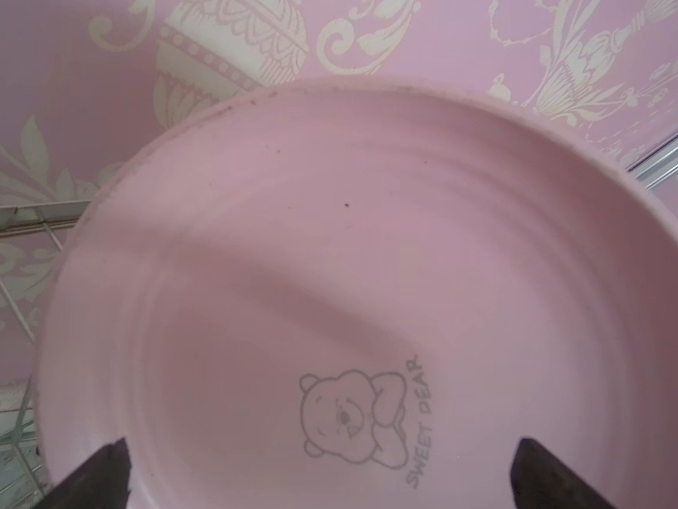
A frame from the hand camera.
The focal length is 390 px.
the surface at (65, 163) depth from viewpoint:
21.7 cm
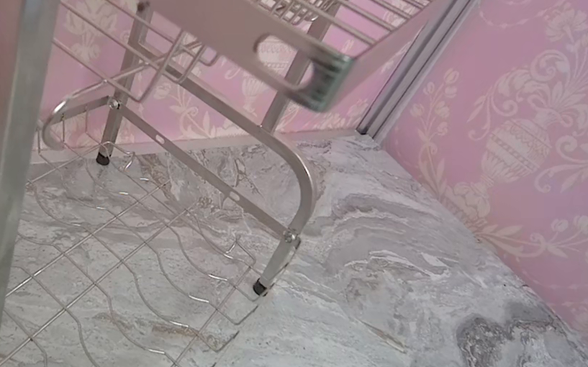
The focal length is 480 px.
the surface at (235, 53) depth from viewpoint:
9.6 cm
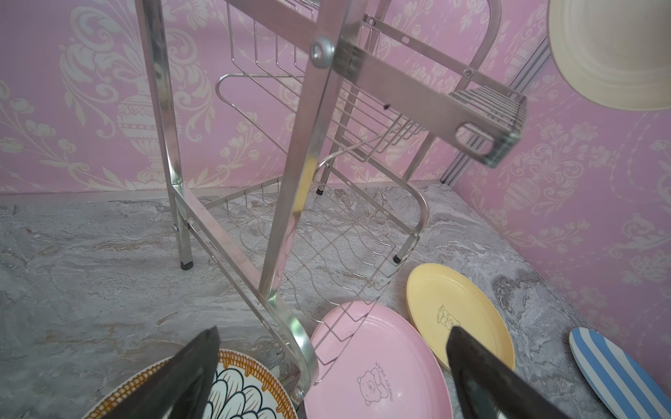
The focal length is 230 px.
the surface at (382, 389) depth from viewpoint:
31.6 cm
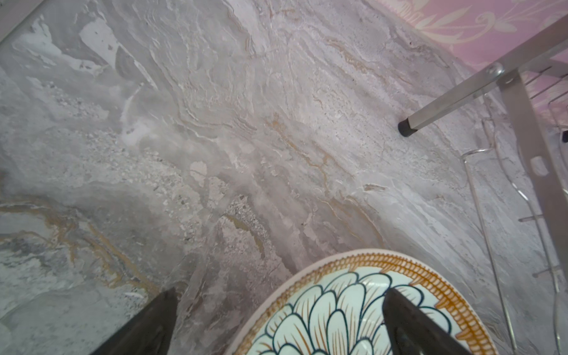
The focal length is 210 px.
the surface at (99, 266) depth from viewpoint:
11.8 cm
